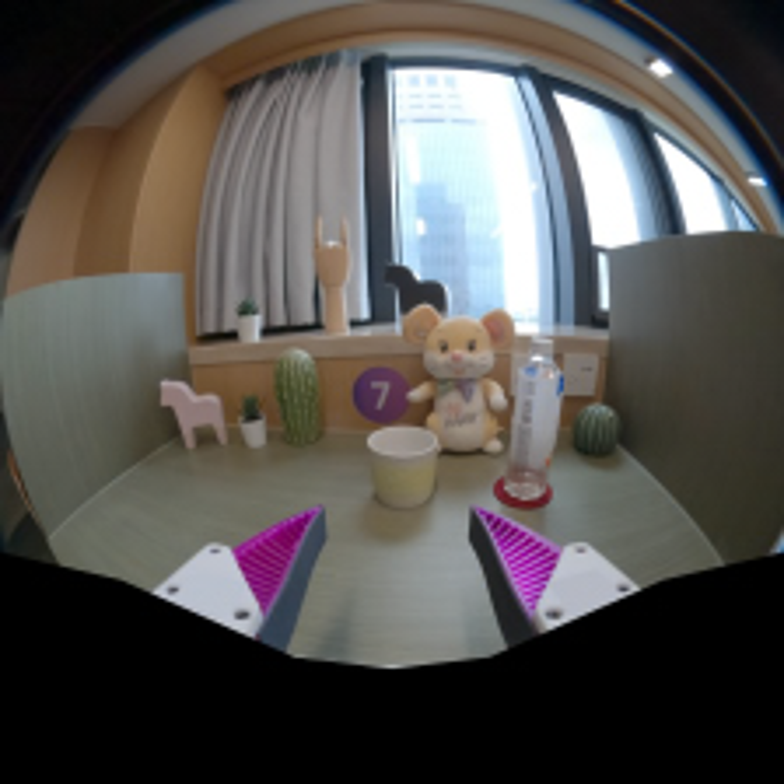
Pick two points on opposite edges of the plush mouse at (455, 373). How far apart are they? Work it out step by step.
Physical size ≈ 23.2 cm
Edges: (452, 451), (459, 315)
Size in the image = √((459 − 452)² + (451 − 315)²) = 136 px
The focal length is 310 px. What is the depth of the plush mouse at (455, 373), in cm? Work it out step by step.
Distance from the camera = focal length × physical size / size in the image = 310 × 23.2 / 136 = 52.9 cm
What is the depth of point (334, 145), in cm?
77.6
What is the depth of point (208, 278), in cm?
81.7
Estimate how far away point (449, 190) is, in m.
1.055
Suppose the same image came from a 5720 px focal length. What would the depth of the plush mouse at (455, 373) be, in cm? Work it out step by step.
Distance from the camera = focal length × physical size / size in the image = 5720 × 23.2 / 136 = 975.8 cm
